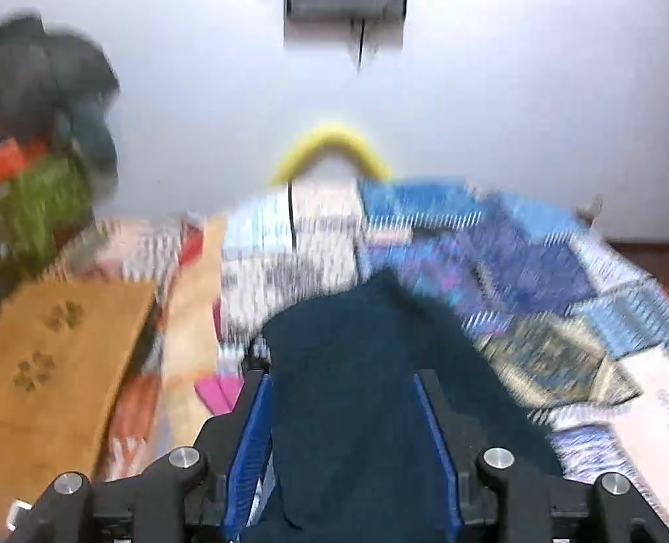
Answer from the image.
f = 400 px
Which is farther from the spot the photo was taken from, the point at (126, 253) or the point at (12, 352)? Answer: the point at (126, 253)
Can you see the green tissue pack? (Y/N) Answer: N
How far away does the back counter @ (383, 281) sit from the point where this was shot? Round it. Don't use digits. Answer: no back counter in view
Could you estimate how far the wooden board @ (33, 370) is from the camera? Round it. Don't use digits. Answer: forty-seven centimetres
